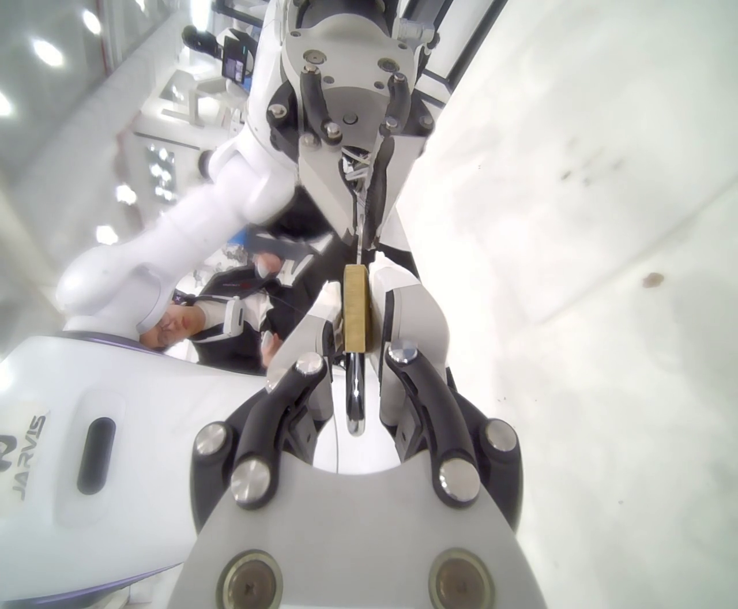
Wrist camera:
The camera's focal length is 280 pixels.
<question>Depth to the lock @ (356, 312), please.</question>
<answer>10.4 cm</answer>
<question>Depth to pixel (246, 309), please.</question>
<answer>120.3 cm</answer>
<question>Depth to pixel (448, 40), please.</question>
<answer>89.7 cm</answer>
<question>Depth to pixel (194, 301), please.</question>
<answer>117.1 cm</answer>
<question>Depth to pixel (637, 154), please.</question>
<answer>21.1 cm</answer>
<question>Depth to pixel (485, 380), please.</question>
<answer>33.7 cm</answer>
